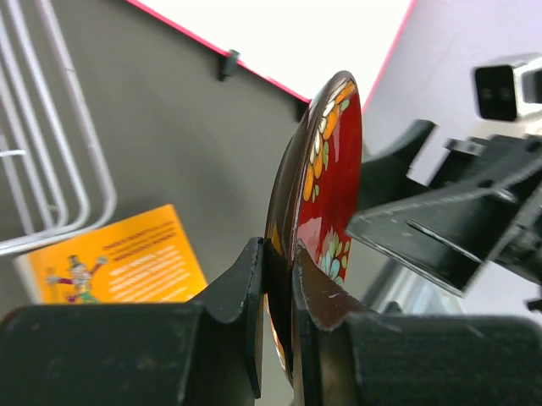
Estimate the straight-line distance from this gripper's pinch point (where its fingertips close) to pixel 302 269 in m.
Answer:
0.046

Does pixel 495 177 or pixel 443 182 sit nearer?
pixel 495 177

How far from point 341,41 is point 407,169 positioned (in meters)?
0.288

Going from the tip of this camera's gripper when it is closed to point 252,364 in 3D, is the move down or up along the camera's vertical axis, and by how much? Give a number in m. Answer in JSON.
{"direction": "down", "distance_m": 0.022}

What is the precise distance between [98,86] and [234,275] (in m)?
0.297

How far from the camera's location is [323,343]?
4.7 cm

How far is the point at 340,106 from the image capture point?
0.172m

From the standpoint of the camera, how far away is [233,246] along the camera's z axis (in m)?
0.374

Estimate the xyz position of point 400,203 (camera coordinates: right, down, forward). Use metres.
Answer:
(0.073, 0.000, 0.194)

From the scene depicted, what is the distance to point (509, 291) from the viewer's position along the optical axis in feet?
2.121

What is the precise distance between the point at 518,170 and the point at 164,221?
276mm

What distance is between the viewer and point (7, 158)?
25.1 cm

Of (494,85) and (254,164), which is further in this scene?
(254,164)

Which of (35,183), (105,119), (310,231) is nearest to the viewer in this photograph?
(310,231)

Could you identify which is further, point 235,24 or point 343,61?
point 343,61

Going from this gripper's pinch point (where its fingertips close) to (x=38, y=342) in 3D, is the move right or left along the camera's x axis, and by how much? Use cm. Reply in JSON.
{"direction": "left", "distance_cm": 2.4}

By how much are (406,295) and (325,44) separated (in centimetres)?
45.1

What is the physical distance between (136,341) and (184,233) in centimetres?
31.7

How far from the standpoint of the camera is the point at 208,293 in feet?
0.282

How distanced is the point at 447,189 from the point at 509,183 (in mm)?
31

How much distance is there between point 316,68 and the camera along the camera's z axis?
479 millimetres

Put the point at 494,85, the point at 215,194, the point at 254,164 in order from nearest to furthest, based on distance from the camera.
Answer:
the point at 494,85 < the point at 215,194 < the point at 254,164

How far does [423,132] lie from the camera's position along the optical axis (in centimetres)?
28.5

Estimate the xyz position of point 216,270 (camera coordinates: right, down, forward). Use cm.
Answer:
(-6.3, 7.1, 35.2)

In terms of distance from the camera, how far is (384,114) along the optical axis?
0.644 metres

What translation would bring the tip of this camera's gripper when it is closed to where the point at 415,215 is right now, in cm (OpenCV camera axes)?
(8.0, -1.2, 4.0)

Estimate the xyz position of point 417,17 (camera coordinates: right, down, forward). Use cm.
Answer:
(23.6, -30.9, 54.2)
